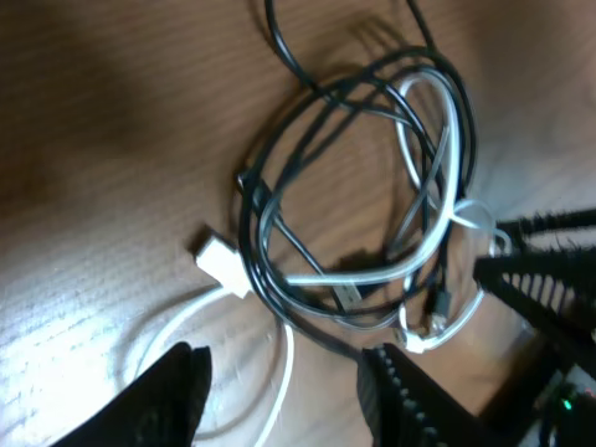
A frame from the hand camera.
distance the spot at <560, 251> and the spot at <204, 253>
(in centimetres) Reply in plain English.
The distance from the spot at <560, 251> to the spot at <204, 253> is 16.1 cm.
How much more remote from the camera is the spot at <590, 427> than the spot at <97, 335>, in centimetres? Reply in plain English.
From the camera, the spot at <590, 427> is more distant than the spot at <97, 335> by 16.2 cm.
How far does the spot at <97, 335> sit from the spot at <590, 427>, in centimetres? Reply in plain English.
The vector from the spot at <590, 427> to the spot at <97, 335> has a length of 34.5 cm.
